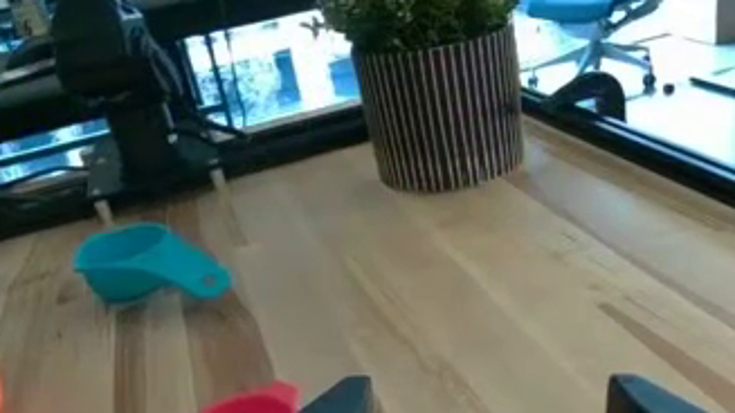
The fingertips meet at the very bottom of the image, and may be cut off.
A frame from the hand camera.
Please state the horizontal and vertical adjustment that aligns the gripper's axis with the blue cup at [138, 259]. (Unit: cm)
left by 20.8, down by 10.2
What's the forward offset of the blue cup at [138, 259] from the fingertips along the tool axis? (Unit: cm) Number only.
36.8
